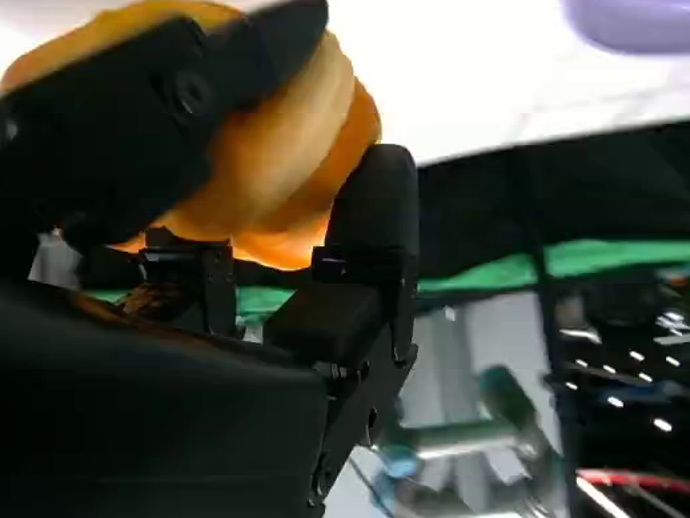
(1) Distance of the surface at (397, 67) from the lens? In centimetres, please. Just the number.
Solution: 26.2
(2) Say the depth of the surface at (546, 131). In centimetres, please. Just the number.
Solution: 41.8
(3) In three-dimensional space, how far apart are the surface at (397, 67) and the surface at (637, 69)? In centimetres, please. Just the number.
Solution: 16.6
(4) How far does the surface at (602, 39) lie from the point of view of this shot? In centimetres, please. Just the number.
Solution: 22.1
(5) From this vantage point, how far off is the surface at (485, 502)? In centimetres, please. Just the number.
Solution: 147.9
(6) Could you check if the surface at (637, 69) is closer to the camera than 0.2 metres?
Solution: Nope
